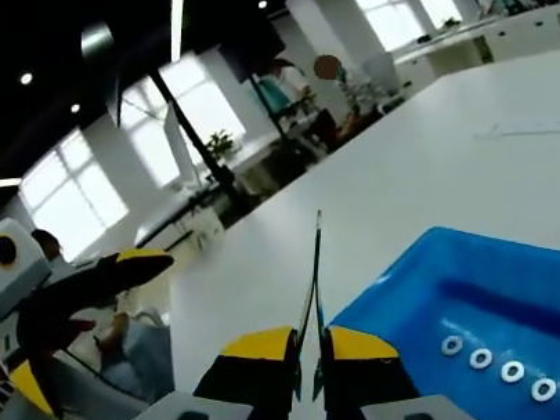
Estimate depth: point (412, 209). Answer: I'd say 34.6 centimetres.
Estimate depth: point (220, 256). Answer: I'd say 59.8 centimetres.
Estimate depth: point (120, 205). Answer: I'd say 399.8 centimetres.
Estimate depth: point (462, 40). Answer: I'd say 217.8 centimetres.
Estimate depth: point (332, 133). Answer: I'd say 260.1 centimetres.
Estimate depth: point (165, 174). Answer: I'd say 416.3 centimetres.
